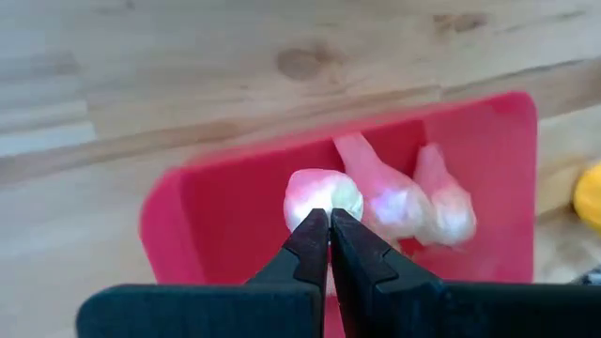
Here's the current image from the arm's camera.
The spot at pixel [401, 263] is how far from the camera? 66 millimeters.
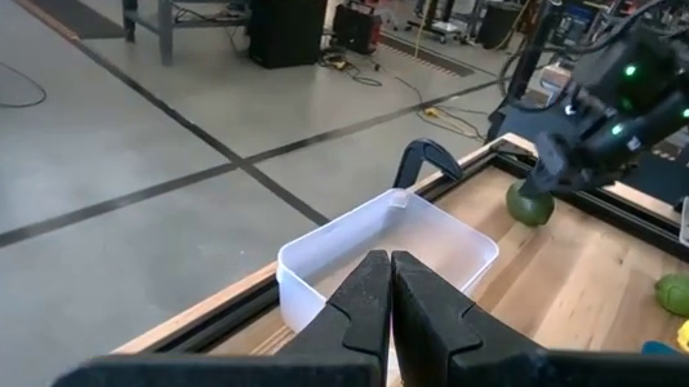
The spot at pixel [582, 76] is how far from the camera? 432 millimeters.
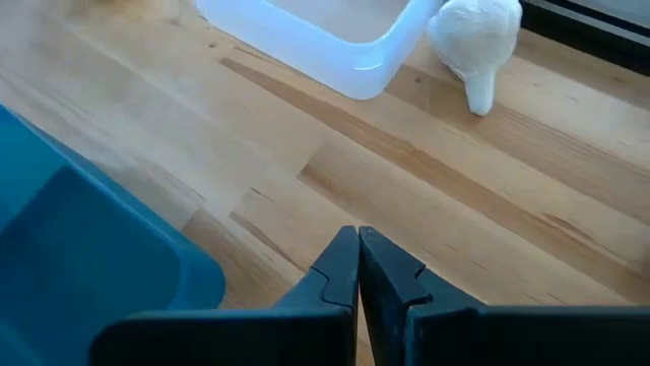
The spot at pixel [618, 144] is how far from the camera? 204 millimeters.
